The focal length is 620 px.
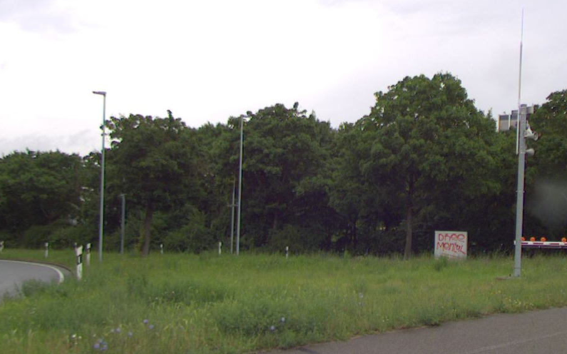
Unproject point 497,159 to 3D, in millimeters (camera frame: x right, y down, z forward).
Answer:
(13924, -1099, 39980)

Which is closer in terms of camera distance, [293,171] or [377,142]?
[377,142]

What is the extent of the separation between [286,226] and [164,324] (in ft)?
144

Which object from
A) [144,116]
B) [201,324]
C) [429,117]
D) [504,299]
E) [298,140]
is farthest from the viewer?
[298,140]

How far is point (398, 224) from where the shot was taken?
201ft

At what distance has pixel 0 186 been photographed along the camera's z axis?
238 ft

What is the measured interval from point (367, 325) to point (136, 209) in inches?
2210

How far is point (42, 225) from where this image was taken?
3133 inches

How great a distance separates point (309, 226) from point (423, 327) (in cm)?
4410

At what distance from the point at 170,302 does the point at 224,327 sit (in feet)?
4.35

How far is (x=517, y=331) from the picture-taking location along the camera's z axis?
7.94m

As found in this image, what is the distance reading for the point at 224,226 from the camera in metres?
53.6

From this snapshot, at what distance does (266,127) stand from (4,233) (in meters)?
45.6

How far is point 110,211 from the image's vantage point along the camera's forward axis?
63880 mm

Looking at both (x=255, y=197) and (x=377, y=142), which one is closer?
(x=377, y=142)

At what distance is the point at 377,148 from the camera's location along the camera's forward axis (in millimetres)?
39608

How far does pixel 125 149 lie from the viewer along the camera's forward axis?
34.7m

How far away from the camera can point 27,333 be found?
6929mm

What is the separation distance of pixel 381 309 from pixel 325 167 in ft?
135

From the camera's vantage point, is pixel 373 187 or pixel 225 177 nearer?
pixel 373 187

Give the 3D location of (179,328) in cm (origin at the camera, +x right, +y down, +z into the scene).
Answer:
(-121, 169, 715)

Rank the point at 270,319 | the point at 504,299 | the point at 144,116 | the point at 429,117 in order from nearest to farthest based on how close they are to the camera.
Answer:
the point at 270,319, the point at 504,299, the point at 144,116, the point at 429,117

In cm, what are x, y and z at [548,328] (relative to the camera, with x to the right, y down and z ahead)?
(367, 200, 827)
